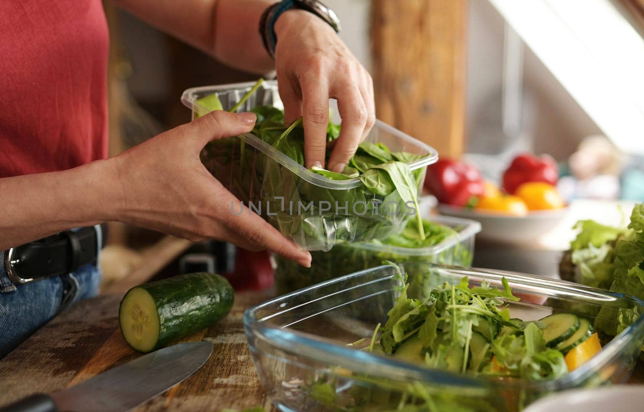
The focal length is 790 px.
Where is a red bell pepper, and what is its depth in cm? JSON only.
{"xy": [454, 182], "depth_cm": 125.6}
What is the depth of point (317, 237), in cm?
69.6
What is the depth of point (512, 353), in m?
0.597
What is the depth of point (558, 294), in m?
0.691
